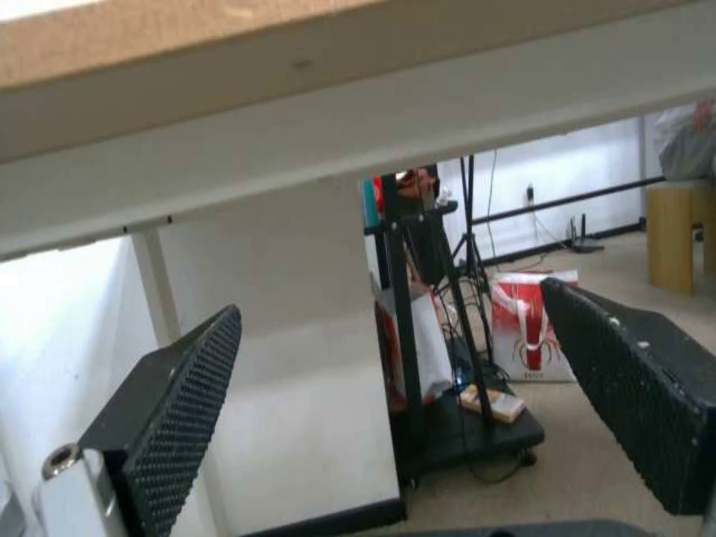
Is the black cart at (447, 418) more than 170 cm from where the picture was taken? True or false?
false
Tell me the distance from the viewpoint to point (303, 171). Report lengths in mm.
249
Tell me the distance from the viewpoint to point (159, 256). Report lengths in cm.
74.0
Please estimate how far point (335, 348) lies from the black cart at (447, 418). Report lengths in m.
0.462
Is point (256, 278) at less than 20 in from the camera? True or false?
false
